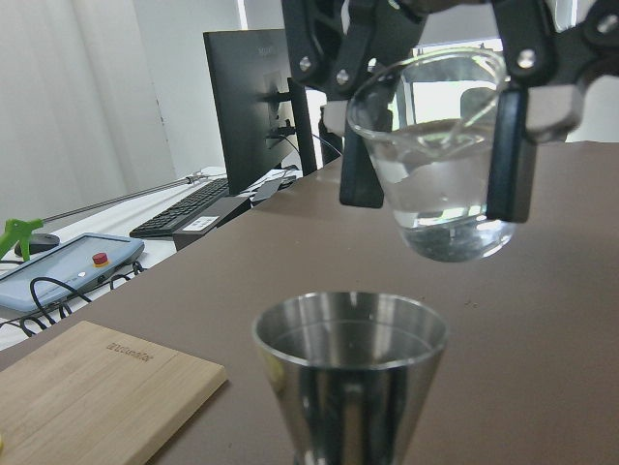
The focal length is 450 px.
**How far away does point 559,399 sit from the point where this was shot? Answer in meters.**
About 0.387 m.

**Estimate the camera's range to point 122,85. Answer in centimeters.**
I'd say 228.9 cm.

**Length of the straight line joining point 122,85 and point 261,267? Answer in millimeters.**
Around 1998 mm.

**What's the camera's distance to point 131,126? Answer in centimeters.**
Somewhere near 237.6 cm.

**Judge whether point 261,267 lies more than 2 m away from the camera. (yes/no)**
No

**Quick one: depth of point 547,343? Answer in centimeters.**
Looks like 45.4 cm.

